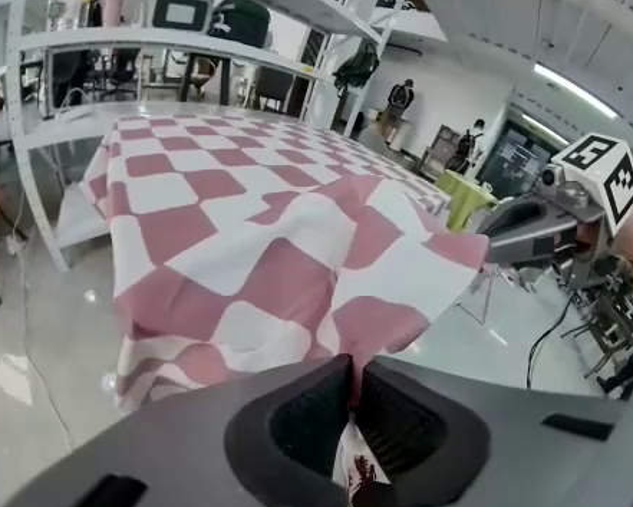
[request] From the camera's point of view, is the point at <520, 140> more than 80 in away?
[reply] Yes
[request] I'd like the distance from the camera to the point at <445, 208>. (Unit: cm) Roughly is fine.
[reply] From the viewpoint of this photo, the point at <445, 208> is 62 cm away.
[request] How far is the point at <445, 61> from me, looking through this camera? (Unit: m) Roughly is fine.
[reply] The camera sees the point at <445, 61> at a depth of 3.09 m.
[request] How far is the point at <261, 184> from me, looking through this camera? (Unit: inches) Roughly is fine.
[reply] The depth of the point at <261, 184> is 12 in.
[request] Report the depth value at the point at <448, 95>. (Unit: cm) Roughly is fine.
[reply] From where the picture was taken, the point at <448, 95> is about 345 cm away.
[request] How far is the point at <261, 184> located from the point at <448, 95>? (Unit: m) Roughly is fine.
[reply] A string stretched from the point at <261, 184> to the point at <448, 95> would measure 5.35 m.
